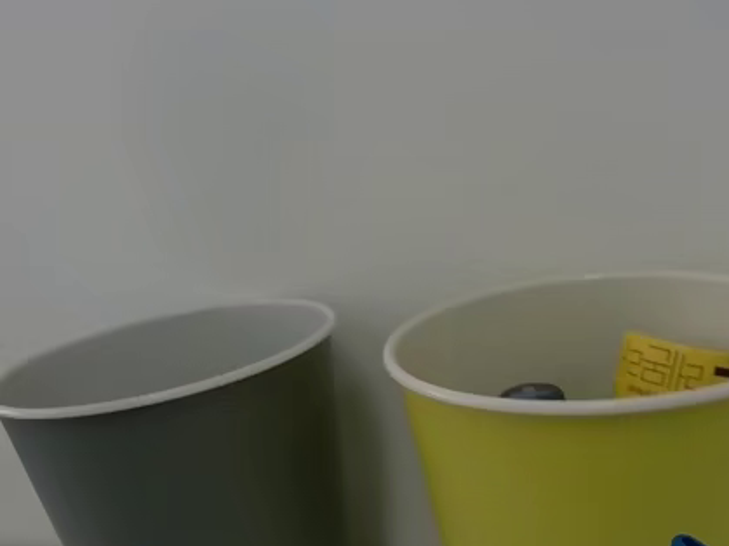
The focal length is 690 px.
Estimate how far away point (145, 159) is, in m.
0.479
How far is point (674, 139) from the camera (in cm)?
37.8
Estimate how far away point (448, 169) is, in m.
0.416
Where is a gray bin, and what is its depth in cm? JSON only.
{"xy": [227, 451], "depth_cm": 34.6}
